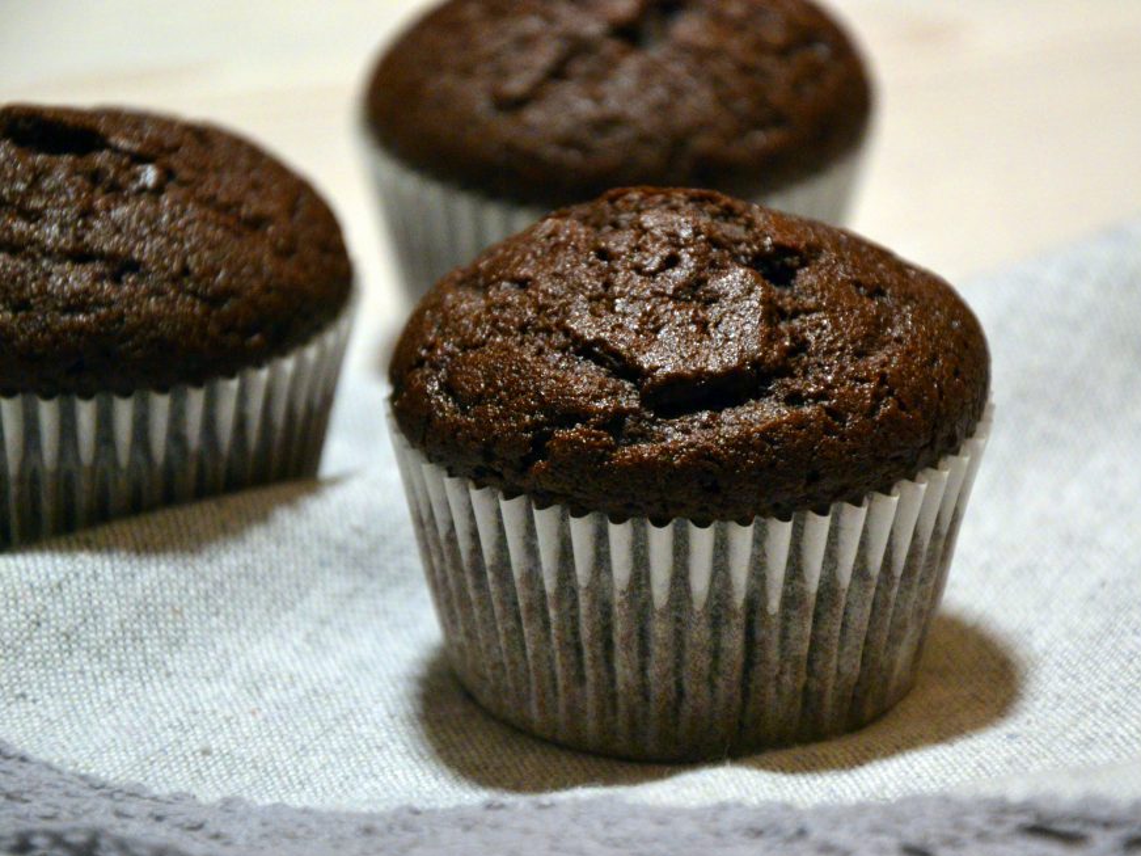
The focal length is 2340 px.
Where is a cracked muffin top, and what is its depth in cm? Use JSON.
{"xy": [688, 361], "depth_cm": 26.7}
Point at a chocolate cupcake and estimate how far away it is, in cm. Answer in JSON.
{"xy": [688, 469], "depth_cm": 26.2}
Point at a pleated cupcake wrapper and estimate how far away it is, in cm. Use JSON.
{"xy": [685, 612], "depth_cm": 27.3}
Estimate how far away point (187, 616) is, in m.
0.297
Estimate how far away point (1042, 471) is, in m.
0.343
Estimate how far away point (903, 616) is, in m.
0.286
